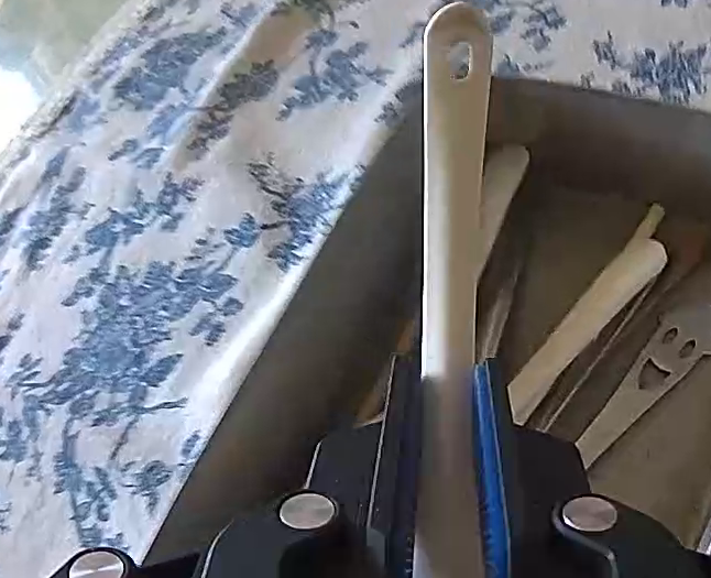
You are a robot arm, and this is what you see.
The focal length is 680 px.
How far is the spot at pixel (36, 98) from where the picture was taken?

About 41.1 cm.

What's the camera depth reading for the spot at pixel (538, 220)?

About 22.7 cm.

What's the z-distance of the spot at pixel (2, 330) from the camera?

About 30.6 cm.

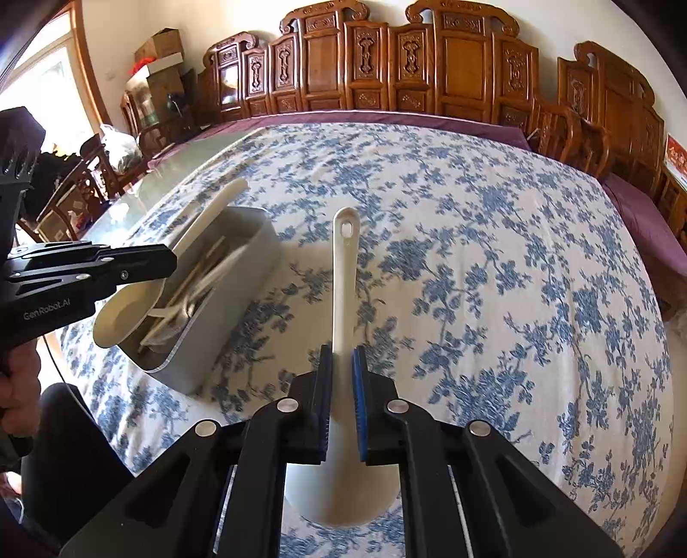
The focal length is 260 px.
How far is the spot at pixel (276, 332) from where the picture was taken?

About 24.0 cm.

What's the camera depth reading for the spot at pixel (163, 192)?

About 52.3 cm.

What's the z-distance of the spot at pixel (274, 322) from the camera?

About 24.8 cm.

